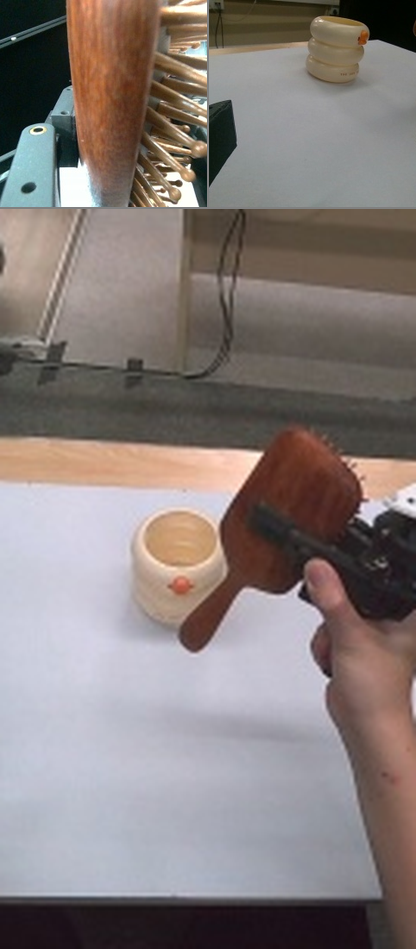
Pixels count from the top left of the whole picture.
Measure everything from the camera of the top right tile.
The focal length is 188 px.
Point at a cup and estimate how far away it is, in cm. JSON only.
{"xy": [336, 48], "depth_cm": 30.8}
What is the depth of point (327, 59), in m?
0.32
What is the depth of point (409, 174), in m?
0.19
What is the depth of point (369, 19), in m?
1.14
